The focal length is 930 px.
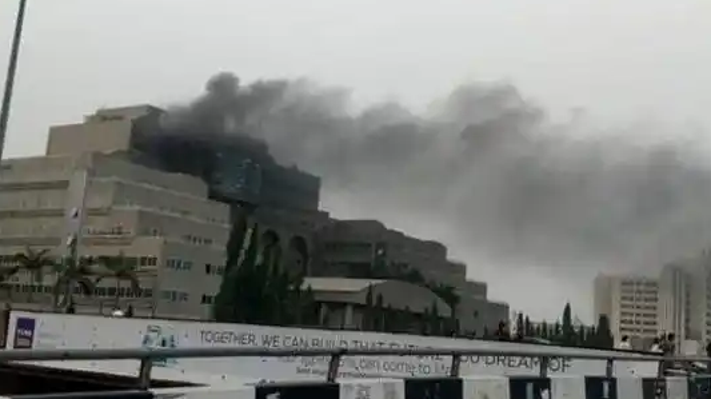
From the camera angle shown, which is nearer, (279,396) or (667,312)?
(279,396)

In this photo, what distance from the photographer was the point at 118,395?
7836 millimetres

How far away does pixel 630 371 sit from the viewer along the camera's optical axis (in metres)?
24.2

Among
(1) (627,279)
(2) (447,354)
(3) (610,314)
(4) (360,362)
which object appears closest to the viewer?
(2) (447,354)

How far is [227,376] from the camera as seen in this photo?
81.8 ft

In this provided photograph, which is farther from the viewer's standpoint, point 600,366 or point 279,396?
point 600,366

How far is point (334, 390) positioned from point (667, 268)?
42102 mm

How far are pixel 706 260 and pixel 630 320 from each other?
2090cm

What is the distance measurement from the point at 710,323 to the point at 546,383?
37.0m

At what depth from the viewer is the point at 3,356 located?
23.1ft

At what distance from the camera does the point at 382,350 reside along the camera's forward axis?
11343mm

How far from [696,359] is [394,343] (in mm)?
10797

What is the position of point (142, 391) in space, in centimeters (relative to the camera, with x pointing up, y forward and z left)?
(-167, 810, 186)

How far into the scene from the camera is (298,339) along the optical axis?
29015mm

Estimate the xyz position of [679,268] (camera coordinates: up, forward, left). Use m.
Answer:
(-3.63, 48.38, -16.97)

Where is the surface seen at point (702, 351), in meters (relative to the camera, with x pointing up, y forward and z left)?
(-7.25, 43.95, -16.54)

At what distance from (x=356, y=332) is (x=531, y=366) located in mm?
5714

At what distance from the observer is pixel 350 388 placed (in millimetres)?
10724

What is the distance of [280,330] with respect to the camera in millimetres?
29267

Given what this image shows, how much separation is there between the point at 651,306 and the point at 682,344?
29.4ft

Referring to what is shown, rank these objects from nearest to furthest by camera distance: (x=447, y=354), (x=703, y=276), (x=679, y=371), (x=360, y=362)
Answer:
1. (x=447, y=354)
2. (x=679, y=371)
3. (x=360, y=362)
4. (x=703, y=276)

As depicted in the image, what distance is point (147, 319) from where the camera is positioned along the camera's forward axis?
2915cm

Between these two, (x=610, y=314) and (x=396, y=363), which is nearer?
(x=396, y=363)
